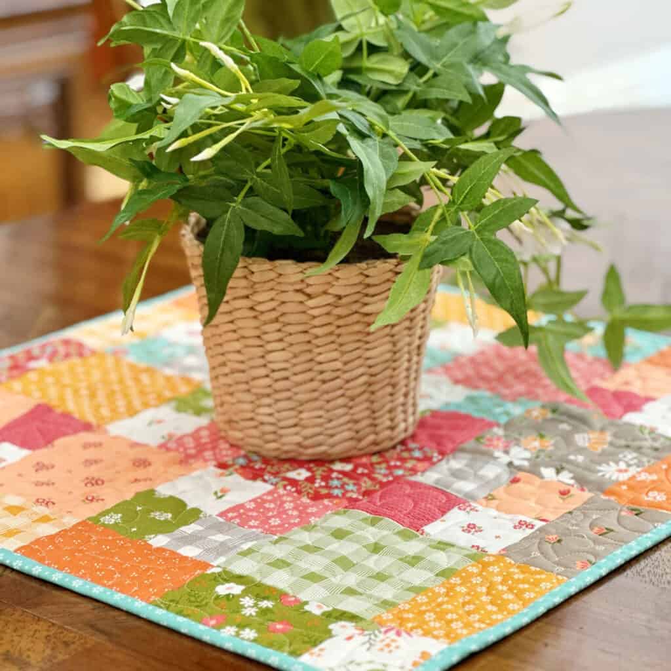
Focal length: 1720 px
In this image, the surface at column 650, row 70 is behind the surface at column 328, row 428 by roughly 0.38 metres.
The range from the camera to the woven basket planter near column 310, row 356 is 1.17 metres.
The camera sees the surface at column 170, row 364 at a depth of 1.42 metres.
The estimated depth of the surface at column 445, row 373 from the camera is 1.39 metres.
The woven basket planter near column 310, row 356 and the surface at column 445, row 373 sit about 0.25 metres from each other.
